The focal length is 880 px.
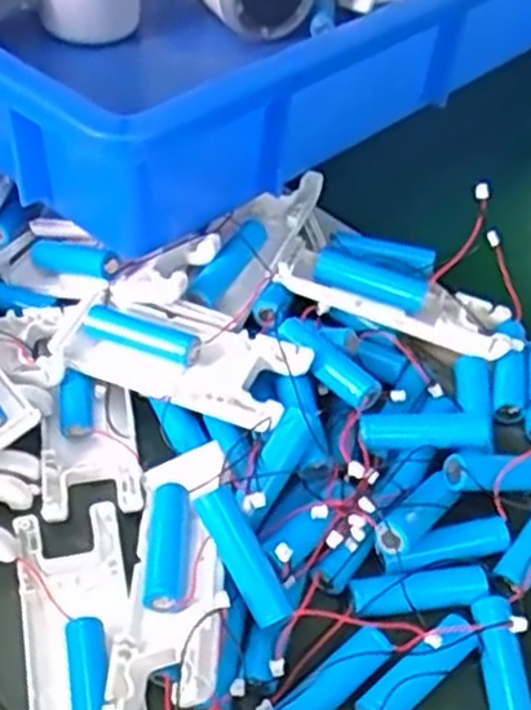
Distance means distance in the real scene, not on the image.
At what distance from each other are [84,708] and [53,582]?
0.055m

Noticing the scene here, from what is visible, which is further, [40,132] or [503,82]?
[503,82]

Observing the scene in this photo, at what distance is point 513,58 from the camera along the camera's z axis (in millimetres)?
527

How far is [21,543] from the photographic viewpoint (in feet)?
1.061

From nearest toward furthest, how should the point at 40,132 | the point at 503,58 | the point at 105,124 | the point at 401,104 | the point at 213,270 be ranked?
the point at 105,124 → the point at 40,132 → the point at 213,270 → the point at 401,104 → the point at 503,58

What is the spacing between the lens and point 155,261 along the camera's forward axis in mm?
386

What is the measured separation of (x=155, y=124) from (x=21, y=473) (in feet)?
0.471

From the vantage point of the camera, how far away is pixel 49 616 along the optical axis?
0.317 metres

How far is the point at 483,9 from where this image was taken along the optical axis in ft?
1.466

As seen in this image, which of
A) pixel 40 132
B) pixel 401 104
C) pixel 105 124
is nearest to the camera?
pixel 105 124

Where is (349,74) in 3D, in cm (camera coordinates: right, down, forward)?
(3.6, -12.0, 39.0)

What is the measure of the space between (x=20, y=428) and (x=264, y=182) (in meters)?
0.160

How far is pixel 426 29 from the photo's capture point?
420 mm

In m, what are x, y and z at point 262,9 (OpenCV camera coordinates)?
(-0.002, -0.201, 0.532)

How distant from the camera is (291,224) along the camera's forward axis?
0.418 m

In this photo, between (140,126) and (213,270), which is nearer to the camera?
(140,126)

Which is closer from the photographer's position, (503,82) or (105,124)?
(105,124)

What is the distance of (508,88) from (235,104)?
239 millimetres

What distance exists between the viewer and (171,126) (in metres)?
0.325

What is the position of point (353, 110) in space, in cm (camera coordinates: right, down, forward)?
(4.1, -11.5, 43.0)

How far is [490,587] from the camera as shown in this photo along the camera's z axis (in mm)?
325

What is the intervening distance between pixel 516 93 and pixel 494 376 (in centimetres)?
22.3

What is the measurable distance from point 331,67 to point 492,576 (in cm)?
21.2
